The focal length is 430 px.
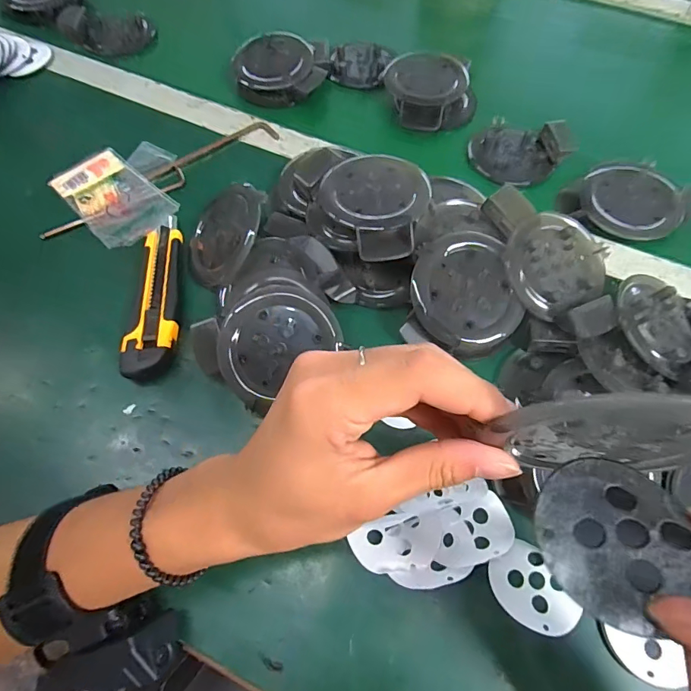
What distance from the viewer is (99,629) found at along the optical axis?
0.227 meters

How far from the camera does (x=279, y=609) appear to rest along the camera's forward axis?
0.270m

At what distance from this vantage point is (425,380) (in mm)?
148

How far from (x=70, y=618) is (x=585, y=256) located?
0.418m

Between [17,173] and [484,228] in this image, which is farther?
[17,173]

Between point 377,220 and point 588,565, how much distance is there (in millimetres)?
268

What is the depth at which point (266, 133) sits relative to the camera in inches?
18.25

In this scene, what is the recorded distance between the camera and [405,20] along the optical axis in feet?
2.530

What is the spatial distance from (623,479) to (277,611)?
0.222 metres

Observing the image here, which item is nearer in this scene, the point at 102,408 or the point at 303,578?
the point at 303,578

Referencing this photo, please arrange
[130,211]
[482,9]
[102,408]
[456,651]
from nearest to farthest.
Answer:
[456,651]
[102,408]
[130,211]
[482,9]

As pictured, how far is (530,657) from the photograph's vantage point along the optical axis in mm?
256

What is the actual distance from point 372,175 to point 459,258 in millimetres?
105

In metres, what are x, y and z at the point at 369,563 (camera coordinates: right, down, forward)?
(0.016, 0.143, 0.274)

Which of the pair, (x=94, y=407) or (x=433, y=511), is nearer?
(x=433, y=511)

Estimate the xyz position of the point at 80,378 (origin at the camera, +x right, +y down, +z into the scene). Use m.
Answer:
(-0.209, 0.027, 0.344)

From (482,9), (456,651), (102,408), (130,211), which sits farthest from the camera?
(482,9)

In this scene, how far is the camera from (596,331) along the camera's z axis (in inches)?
12.46

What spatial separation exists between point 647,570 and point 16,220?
1.824ft

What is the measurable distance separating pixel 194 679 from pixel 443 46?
0.959m

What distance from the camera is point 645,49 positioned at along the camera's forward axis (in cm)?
72.6

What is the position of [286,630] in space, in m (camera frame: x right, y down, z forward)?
(-0.037, 0.182, 0.264)

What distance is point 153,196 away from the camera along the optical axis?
0.405 m
